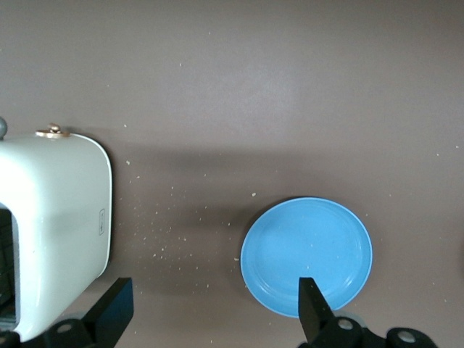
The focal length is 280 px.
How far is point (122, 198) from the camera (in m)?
0.434
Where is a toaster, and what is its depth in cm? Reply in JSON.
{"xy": [55, 172], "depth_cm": 29.6}
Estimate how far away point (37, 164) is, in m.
0.279
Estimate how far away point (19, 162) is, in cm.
26.9
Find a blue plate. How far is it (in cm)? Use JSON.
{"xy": [308, 235], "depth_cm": 43.4}
